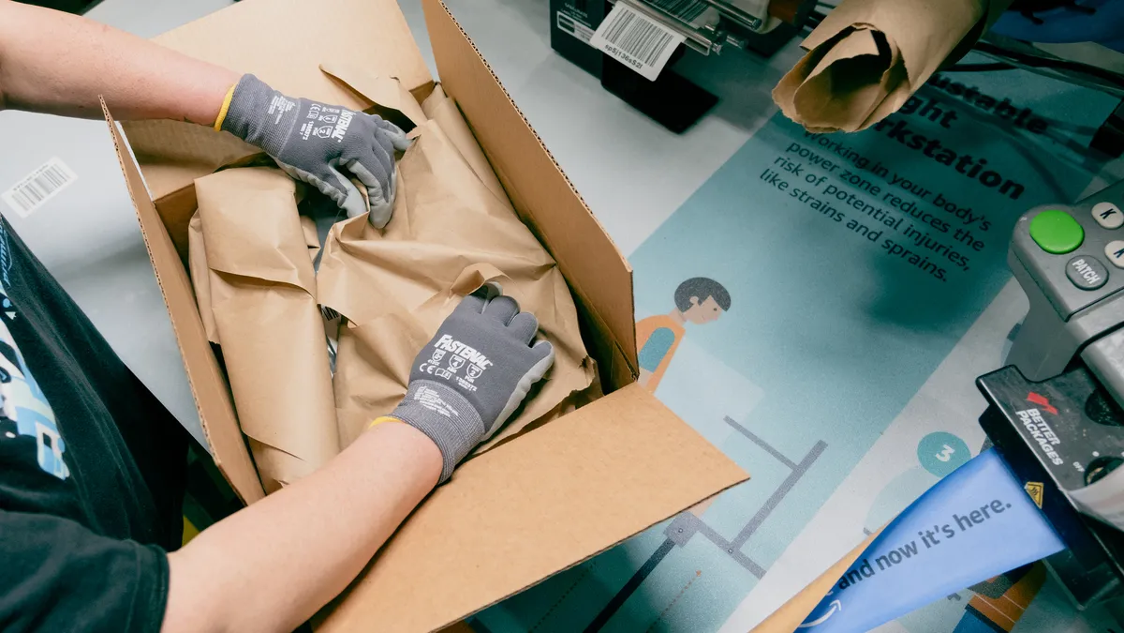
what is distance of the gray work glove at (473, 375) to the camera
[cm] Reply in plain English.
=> Judging by eye, the gray work glove at (473, 375) is 88.3 centimeters from the camera.
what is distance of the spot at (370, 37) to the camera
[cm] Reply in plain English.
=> Judging by eye, the spot at (370, 37) is 107.8 centimeters from the camera.
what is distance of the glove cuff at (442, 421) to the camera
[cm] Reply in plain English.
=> Judging by eye, the glove cuff at (442, 421) is 83.8 centimeters from the camera.
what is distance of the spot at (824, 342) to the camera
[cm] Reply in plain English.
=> Judging by eye, the spot at (824, 342) is 109.7 centimeters from the camera.
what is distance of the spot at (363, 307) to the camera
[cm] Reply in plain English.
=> Judging by eye, the spot at (363, 307) is 95.5 centimeters from the camera.
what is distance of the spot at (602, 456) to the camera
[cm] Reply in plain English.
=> Judging by eye, the spot at (602, 456) is 77.0 centimeters from the camera.
